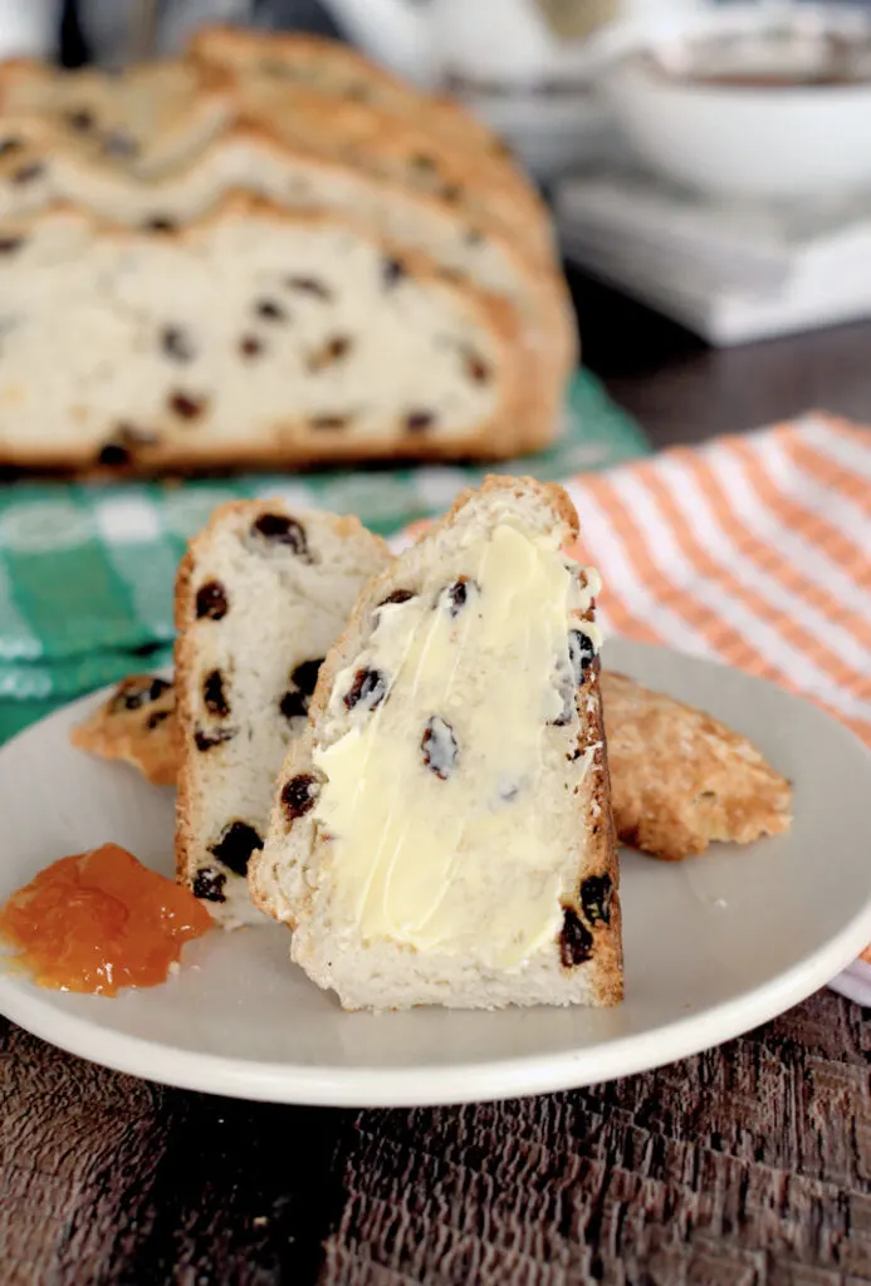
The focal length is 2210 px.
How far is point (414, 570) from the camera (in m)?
0.412
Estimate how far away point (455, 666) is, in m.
0.399
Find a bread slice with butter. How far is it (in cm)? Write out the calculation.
Pixel: (456, 779)
Opposite edges: (422, 1002), (499, 477)
Span in the image = sqrt((499 - 422)^2 + (1002 - 477)^2) = 531 px
True span ≈ 9.5 cm
Distance from the camera = focal length * true span / span in the image = 2210 * 9.5 / 531 = 39.5 cm
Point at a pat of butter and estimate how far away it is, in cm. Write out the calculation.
Pixel: (492, 762)
Opposite edges: (422, 948), (503, 524)
Span in the image = sqrt((503 - 422)^2 + (948 - 524)^2) = 432 px
True span ≈ 7.7 cm
Distance from the camera = focal length * true span / span in the image = 2210 * 7.7 / 432 = 39.4 cm
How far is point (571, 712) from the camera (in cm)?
39.9
